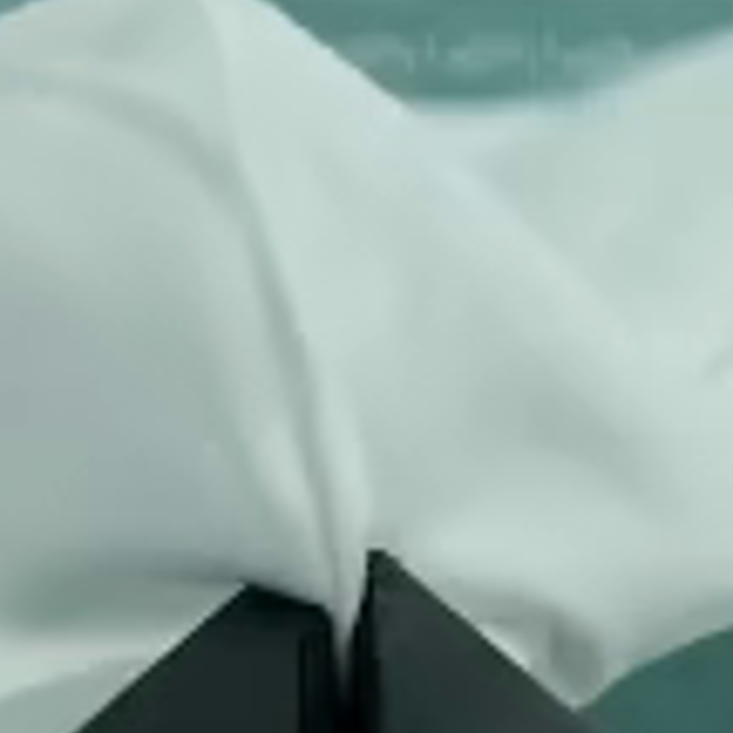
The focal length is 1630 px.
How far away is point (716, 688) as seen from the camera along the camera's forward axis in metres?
0.43

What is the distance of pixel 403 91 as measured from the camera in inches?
16.07

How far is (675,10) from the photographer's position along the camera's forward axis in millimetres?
441

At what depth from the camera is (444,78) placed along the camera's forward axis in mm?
413

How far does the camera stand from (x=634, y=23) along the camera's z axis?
43.6cm
